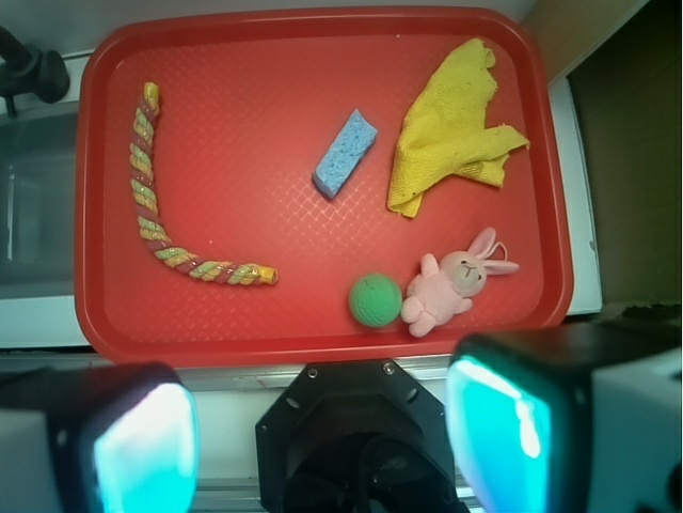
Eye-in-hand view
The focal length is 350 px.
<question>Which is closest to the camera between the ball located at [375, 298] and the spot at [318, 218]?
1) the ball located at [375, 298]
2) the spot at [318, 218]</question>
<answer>1</answer>
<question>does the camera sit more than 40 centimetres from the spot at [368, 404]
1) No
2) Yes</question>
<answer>1</answer>
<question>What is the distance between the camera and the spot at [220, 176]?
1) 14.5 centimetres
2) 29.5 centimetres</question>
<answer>2</answer>
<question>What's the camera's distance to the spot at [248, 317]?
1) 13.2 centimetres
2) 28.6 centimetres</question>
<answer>2</answer>
